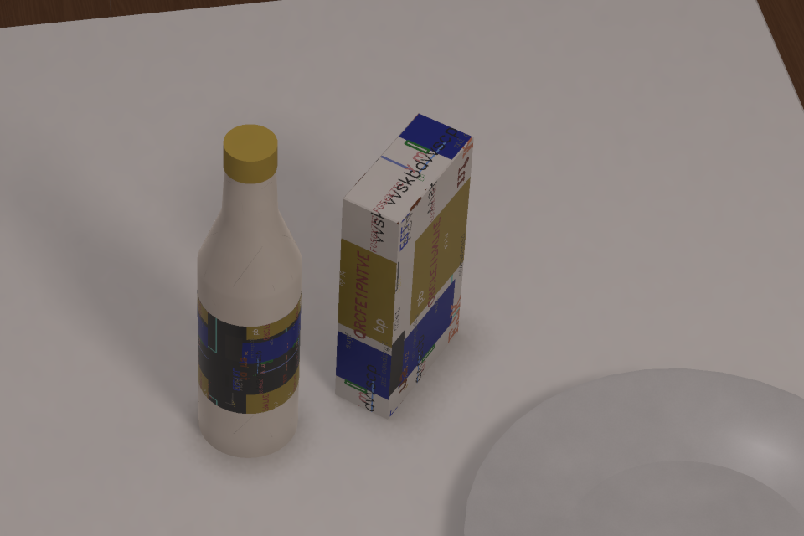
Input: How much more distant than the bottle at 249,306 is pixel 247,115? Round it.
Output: roughly 0.3 m
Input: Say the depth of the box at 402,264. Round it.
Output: roughly 1.7 m
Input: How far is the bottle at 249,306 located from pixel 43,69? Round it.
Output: roughly 0.4 m
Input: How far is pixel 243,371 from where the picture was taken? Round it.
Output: roughly 1.7 m
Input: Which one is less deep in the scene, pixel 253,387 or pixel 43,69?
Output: pixel 253,387
